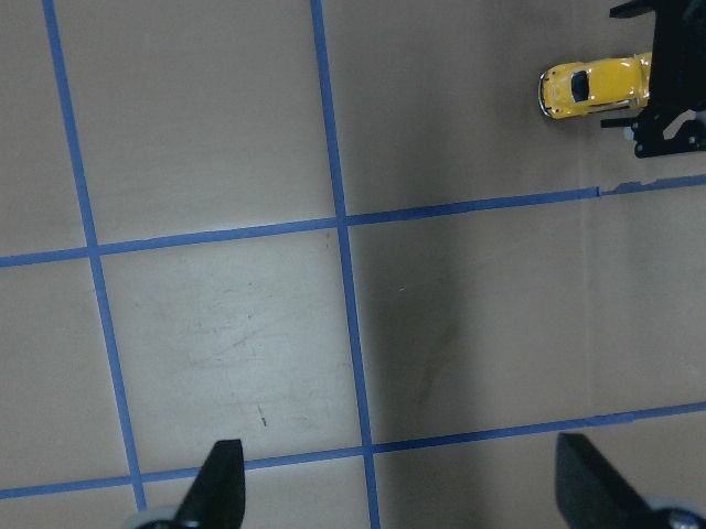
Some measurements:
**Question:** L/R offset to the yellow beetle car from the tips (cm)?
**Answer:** right by 18.1

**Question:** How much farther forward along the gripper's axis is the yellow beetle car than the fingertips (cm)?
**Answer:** 32.0

